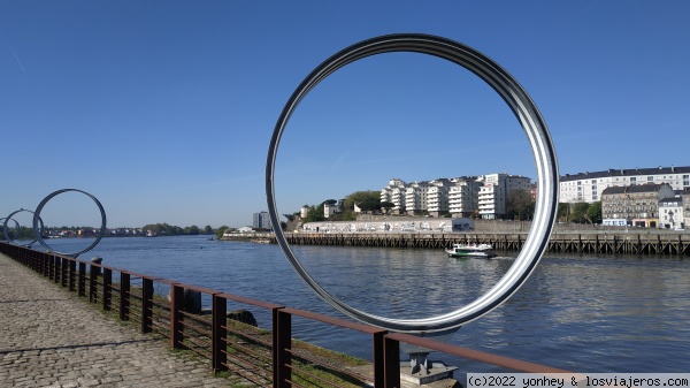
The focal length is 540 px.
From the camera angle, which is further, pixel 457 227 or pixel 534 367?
pixel 457 227

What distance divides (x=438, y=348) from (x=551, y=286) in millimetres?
26801

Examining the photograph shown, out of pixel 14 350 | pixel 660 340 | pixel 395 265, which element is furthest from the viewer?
pixel 395 265

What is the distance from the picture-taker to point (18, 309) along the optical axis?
12406 millimetres

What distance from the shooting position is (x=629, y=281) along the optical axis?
3003 cm

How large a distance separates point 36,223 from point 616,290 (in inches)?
1158

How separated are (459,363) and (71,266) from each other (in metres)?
11.4

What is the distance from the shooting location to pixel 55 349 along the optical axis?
809 centimetres

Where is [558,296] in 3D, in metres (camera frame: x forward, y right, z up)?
(24.41, 9.60, -4.61)

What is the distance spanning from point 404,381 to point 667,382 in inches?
118

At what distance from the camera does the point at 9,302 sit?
1362 cm

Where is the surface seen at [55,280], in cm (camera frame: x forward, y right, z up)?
(1825, -973, -290)

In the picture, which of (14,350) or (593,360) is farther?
(593,360)

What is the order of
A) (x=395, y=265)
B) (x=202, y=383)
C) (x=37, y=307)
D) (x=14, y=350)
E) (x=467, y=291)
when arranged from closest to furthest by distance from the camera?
(x=202, y=383)
(x=14, y=350)
(x=37, y=307)
(x=467, y=291)
(x=395, y=265)

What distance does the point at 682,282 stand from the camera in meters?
28.9

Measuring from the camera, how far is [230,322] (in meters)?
10.5

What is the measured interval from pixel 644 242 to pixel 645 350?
154 ft

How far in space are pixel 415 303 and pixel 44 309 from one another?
14.5 meters

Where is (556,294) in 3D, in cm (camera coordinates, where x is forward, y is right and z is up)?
(2509, 976, -463)

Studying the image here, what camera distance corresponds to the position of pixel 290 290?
2662 centimetres

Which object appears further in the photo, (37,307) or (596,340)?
(596,340)

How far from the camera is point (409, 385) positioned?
6.41 m

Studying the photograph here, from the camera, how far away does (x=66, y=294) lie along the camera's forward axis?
1502cm
